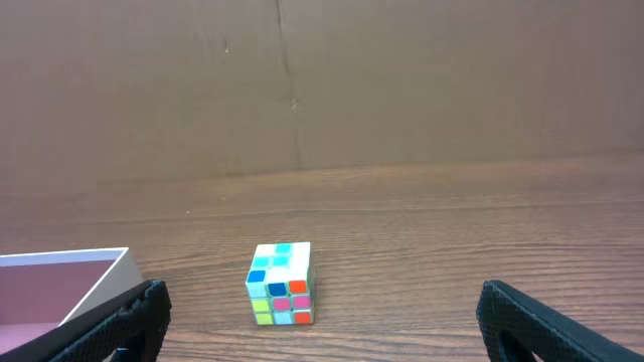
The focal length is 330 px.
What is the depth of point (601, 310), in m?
0.30
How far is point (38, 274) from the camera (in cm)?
32.4
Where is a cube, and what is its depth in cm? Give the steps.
Location: (280, 278)
Endpoints: (280, 243), (280, 324)
Apparent size = 324 - 243 = 81 px
Physical size ≈ 7.8 cm
Depth = focal length · physical size / apparent size = 330 · 7.8 / 81 = 31.8 cm
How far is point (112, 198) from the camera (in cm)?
63.0
